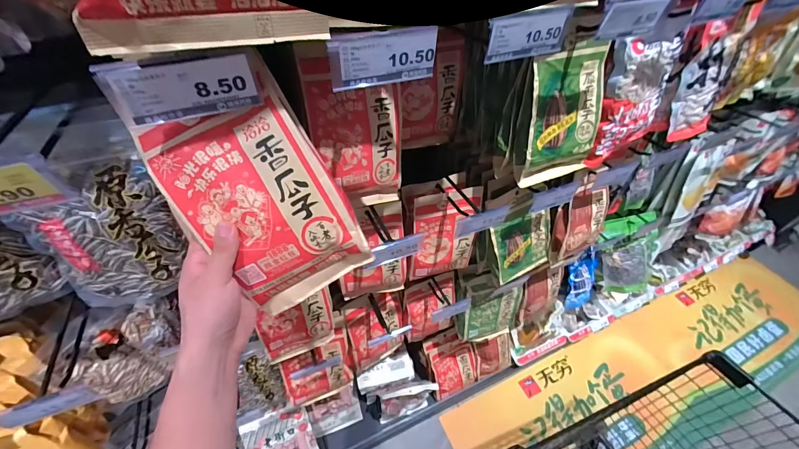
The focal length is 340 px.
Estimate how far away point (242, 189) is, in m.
0.302
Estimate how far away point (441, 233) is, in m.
0.679
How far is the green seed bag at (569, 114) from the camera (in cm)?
52.6
